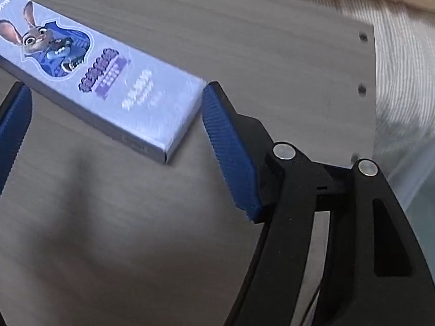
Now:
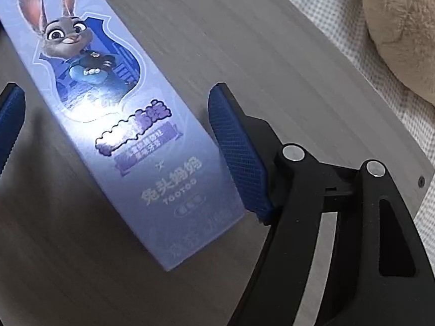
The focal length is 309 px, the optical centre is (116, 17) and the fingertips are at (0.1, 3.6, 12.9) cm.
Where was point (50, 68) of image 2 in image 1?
[34, 59]
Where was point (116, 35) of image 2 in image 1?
[66, 26]
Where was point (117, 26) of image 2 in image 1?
[66, 20]
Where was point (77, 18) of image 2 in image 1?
[39, 26]
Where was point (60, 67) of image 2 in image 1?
[40, 56]
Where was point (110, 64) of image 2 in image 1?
[69, 42]
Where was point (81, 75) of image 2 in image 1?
[54, 55]
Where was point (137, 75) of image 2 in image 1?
[88, 40]
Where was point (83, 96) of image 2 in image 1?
[60, 65]
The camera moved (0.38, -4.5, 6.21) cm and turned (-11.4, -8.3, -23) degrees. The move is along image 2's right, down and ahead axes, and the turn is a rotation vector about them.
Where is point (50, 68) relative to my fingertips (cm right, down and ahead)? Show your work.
Match in image 1: (34, 59)
Lens distortion: small
Corrected for the turn = (34, 59) rotated by (11.4, 8.3, 23) degrees = (82, -27)
Shift in y = -27 − 68 = -95 px
Pixels from centre = -27 − 17 = -44 px
Depth = (focal length × move down − pixels from centre × move ahead) ÷ shift = (309 × (-4.5) − (-44) × 6.21) ÷ (-95) = (-1390.5 − (-273.24)) ÷ (-95) = -1117.26 ÷ (-95) = 11.8 cm
Right of the camera = (x − centre x) × depth ÷ focal length = (50 − 116) × 11.8 ÷ 309 = -2.5 cm
Down from the camera = (y − centre y) × depth ÷ focal length = (68 − 17) × 11.8 ÷ 309 = 1.9 cm
From the fingertips = (right, down, depth) − fingertips = (-2.5, 1.9, 11.8) − (0.1, 3.6, 12.9) = (-2.6, -1.7, -1.1) cm
Between the fingers? no
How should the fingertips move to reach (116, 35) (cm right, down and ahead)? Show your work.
Match in image 1: (66, 26)
Lens distortion: small
Corrected for the turn = (66, 26) rotated by (11.4, 8.3, 23) degrees = (122, -46)
Shift in y = -46 − 35 = -81 px
Pixels from centre = -46 − 17 = -63 px
Depth = (focal length × move down − pixels from centre × move ahead) ÷ shift = (309 × (-4.5) − (-63) × 6.21) ÷ (-81) = (-1390.5 − (-391.23)) ÷ (-81) = -999.27 ÷ (-81) = 12.3 cm
Right of the camera = (x − centre x) × depth ÷ focal length = (116 − 116) × 12.3 ÷ 309 = 0.0 cm
Down from the camera = (y − centre y) × depth ÷ focal length = (35 − 17) × 12.3 ÷ 309 = 0.7 cm
From the fingertips = (right, down, depth) − fingertips = (0.0, 0.7, 12.3) − (0.1, 3.6, 12.9) = (-0.1, -2.9, -0.6) cm
Between the fingers? no
